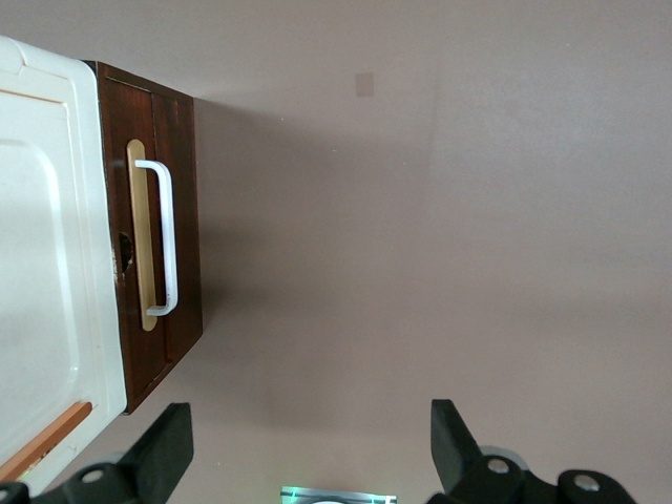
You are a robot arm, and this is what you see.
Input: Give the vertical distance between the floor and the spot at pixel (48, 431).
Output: ~12.3 inches
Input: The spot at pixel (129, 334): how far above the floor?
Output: ~7.6 inches
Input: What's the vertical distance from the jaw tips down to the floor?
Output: ~16.9 inches
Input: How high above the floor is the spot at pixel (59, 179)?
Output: ~10.3 inches
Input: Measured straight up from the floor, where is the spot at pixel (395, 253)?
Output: ~0.0 inches
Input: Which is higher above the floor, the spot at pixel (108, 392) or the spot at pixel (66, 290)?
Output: the spot at pixel (66, 290)
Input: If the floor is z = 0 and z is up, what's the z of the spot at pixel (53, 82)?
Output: ~9.9 inches
